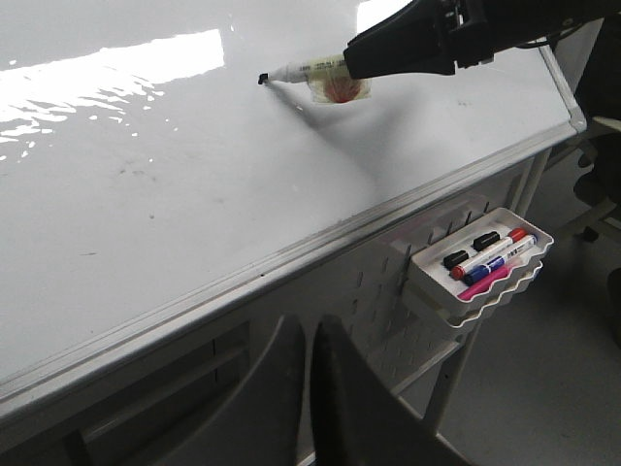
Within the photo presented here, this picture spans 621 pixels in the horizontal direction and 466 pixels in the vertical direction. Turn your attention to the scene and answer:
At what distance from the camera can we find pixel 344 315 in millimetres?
536

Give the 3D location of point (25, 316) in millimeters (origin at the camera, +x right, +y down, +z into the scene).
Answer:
(-152, 55, 258)

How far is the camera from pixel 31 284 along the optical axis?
0.263 m

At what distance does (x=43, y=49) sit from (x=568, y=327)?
1642 mm

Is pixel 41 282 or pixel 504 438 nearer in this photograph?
pixel 41 282

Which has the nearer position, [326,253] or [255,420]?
[255,420]

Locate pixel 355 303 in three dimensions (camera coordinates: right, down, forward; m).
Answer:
(0.050, 0.101, 0.540)

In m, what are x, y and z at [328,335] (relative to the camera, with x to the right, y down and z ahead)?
(0.004, 0.025, 0.100)

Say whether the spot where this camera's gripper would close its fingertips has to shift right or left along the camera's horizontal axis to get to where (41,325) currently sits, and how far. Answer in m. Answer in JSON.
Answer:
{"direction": "left", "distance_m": 0.145}

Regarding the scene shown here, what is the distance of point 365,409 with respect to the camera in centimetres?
7.5

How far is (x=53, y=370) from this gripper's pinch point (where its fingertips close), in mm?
201

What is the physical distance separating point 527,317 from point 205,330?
4.710ft

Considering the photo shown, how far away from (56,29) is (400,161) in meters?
0.273

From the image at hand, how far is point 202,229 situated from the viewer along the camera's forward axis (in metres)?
0.315

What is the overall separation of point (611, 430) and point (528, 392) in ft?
0.711

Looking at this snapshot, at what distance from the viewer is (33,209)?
0.892ft

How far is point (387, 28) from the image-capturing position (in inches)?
12.20

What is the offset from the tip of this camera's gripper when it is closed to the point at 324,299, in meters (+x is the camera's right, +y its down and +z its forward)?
(0.014, 0.055, 0.373)

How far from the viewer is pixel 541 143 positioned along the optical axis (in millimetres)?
527

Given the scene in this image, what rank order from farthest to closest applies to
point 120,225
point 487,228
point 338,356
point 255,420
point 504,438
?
point 504,438 > point 487,228 > point 120,225 > point 338,356 > point 255,420

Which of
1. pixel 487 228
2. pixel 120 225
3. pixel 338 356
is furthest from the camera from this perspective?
pixel 487 228

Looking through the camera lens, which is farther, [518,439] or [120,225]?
[518,439]

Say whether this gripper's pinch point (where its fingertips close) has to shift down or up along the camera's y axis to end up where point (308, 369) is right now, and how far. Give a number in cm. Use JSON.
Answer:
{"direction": "down", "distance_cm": 7.7}

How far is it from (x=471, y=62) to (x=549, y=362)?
1.382m

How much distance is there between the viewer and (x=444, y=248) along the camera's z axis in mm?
610

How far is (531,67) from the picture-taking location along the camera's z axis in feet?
1.817

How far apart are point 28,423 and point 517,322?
150.2 centimetres
